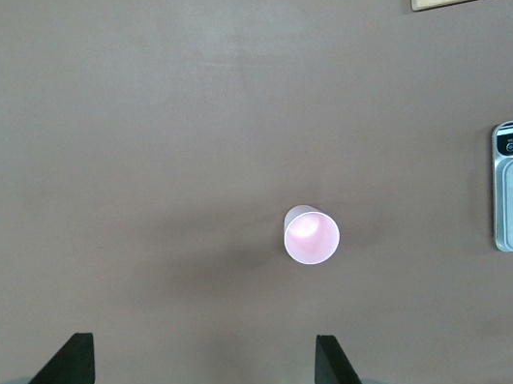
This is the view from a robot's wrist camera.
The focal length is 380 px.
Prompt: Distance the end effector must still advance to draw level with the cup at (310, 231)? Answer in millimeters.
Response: Only counting the approach direction, the cup at (310, 231) is forward of the fingertip plane by 416mm.

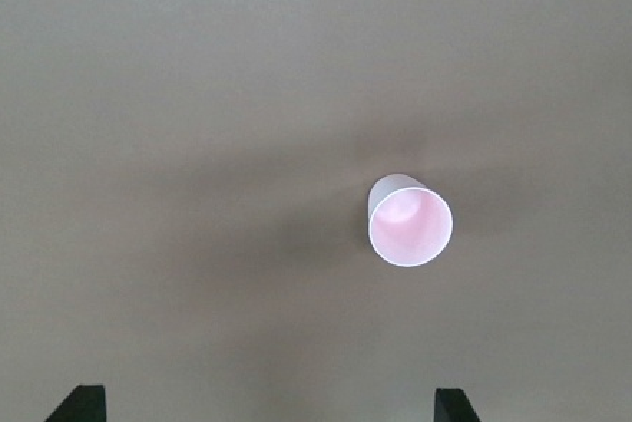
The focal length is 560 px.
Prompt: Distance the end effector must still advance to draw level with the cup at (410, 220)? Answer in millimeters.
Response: Only counting the approach direction, the cup at (410, 220) is forward of the fingertip plane by 399mm.

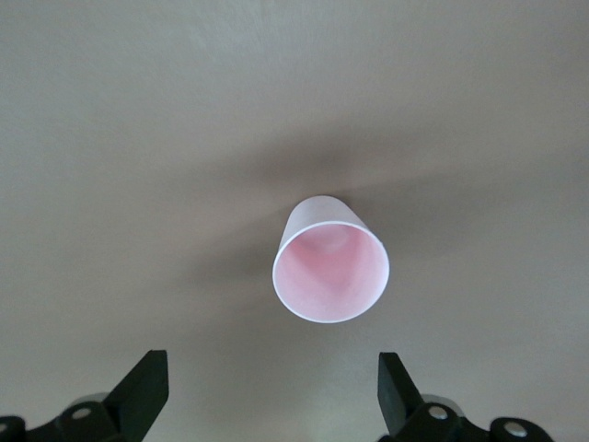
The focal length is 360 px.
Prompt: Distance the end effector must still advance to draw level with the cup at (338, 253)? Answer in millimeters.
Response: Only counting the approach direction, the cup at (338, 253) is forward of the fingertip plane by 138mm.

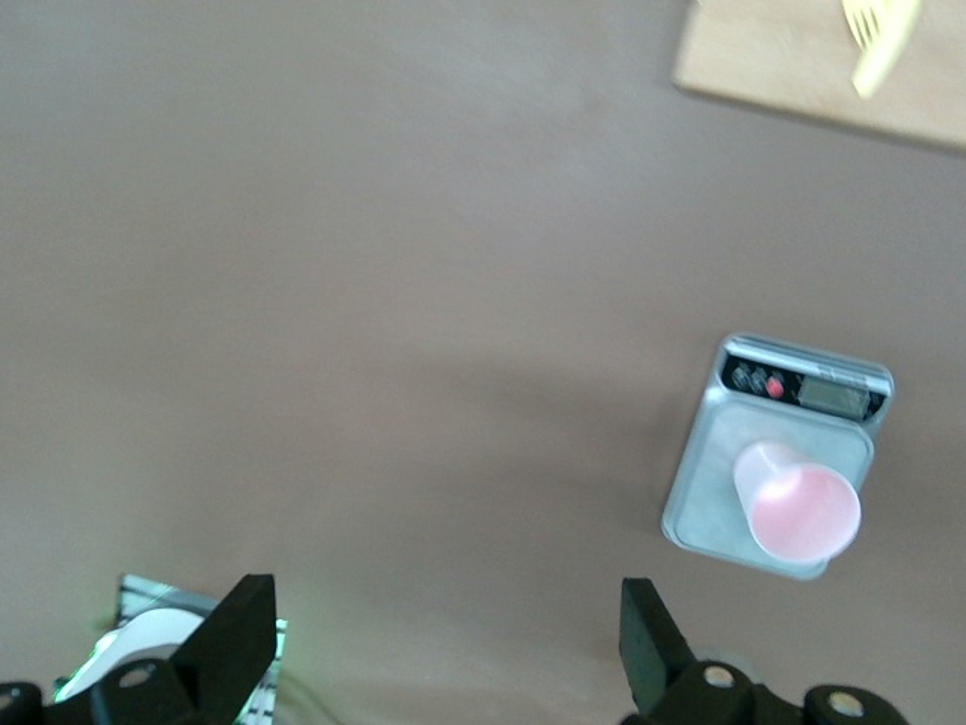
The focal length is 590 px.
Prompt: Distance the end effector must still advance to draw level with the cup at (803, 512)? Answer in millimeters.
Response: Only counting the approach direction, the cup at (803, 512) is forward of the fingertip plane by 245mm.

